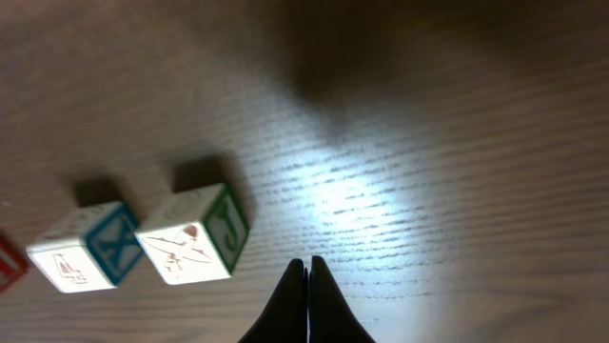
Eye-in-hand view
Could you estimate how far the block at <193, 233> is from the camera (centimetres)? 11.6 centimetres
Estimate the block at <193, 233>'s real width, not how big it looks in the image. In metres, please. 0.043 metres
